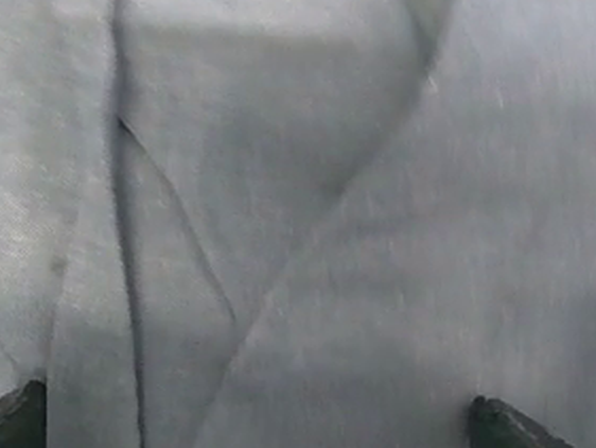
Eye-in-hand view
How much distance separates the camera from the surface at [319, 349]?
151 mm
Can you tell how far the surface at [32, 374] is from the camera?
150 mm
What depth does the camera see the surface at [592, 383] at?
162 mm
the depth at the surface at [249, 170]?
151 mm
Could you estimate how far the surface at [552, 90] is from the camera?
154 mm
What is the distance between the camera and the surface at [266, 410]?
151 mm
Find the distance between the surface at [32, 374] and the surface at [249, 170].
54 mm
